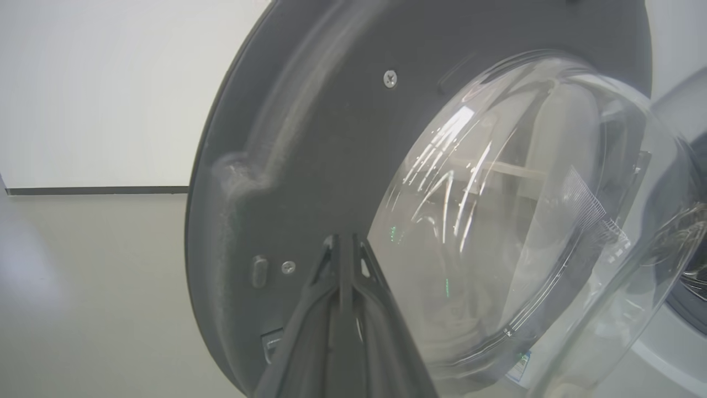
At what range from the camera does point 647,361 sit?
378 millimetres
